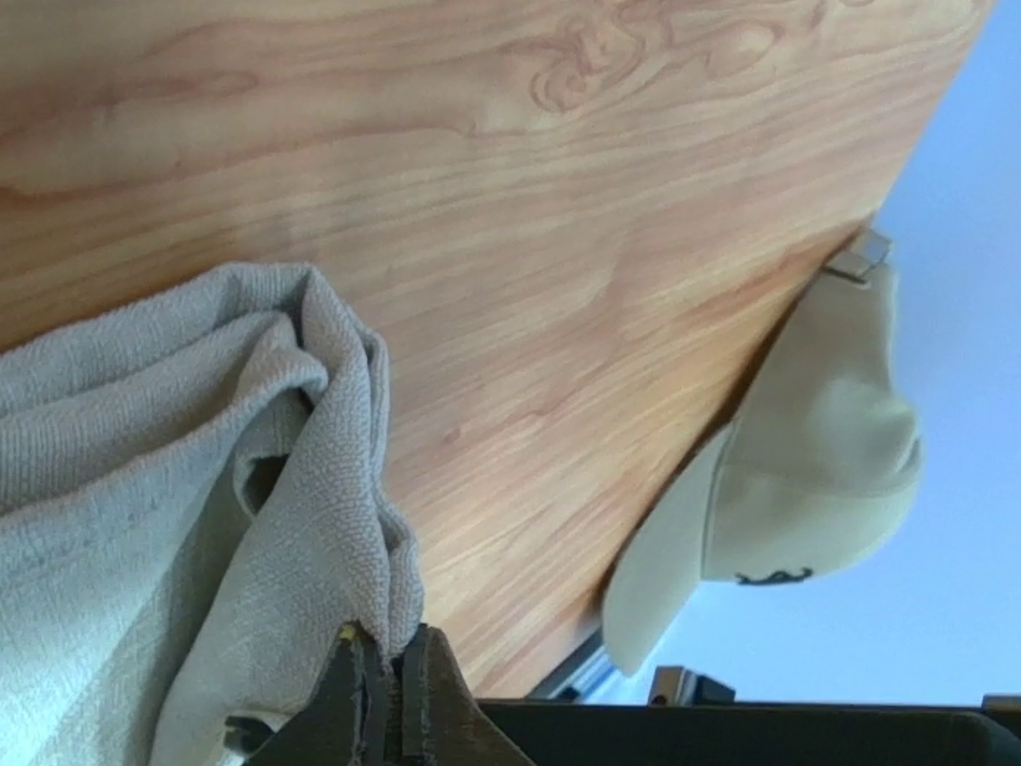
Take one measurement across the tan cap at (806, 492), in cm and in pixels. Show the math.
Actual size ≈ 10.9 cm
Edge pixels: (719, 431), (880, 544)
Size in pixels = √((880 − 719)² + (544 − 431)²) = 197 px
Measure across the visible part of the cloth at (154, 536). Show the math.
Actual size ≈ 7.0 cm
Edge pixels: (61, 328), (233, 714)
Size in pixels = √((233 − 61)² + (714 − 328)²) = 423 px
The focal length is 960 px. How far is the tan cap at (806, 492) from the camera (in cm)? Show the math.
Depth = focal length × actual size / size in pixels = 960 × 10.9 / 197 = 53.1 cm
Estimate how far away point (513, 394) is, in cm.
28.4
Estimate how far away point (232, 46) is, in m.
0.134
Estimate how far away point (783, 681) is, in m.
0.746
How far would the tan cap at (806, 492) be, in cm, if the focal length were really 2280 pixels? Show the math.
Depth = focal length × actual size / size in pixels = 2280 × 10.9 / 197 = 126.2 cm
